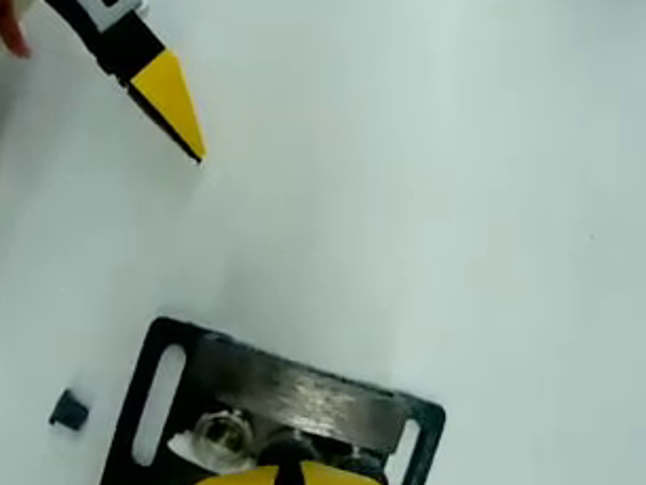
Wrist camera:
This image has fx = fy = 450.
The point at (315,110) further away than the vise at (307,393)?
yes
How much distance separates the camera from the point at (579,319)? Give it in millimeters. A rough figure will do.
210 millimetres
Depth to the point at (516,83), please. Give it in millimeters. A rough figure will do.
247 millimetres
